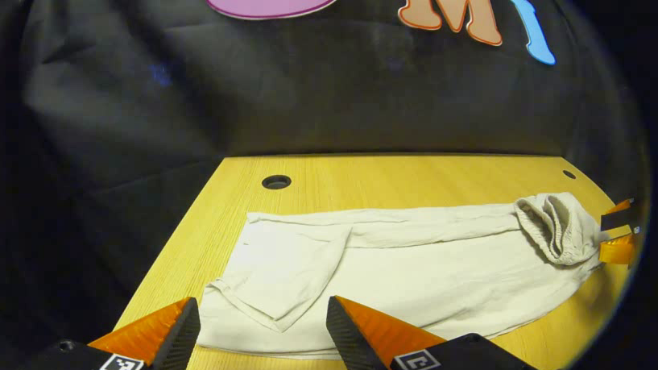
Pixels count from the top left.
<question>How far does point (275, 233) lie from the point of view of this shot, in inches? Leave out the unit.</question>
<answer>13</answer>
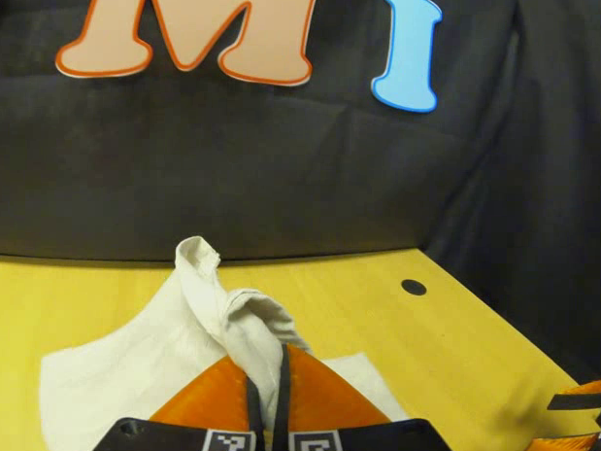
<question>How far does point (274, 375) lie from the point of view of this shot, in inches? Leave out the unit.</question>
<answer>5</answer>
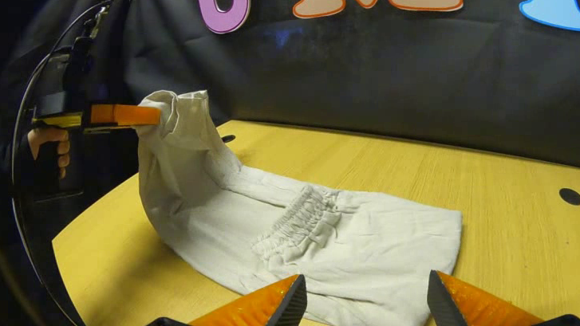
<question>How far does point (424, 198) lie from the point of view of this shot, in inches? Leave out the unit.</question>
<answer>14</answer>
